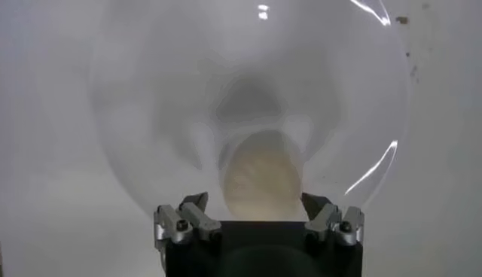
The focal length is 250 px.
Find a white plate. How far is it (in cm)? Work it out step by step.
Position in the image: (315, 53)
Endpoints: (93, 109), (407, 109)
Size in pixels = 407 − 93 = 314 px
Real size ≈ 33.3 cm
Depth = focal length × real size / size in pixels = 250 × 33.3 / 314 = 26.5 cm
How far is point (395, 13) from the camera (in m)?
0.27
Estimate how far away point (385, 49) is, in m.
0.26
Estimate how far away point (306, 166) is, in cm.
27.8
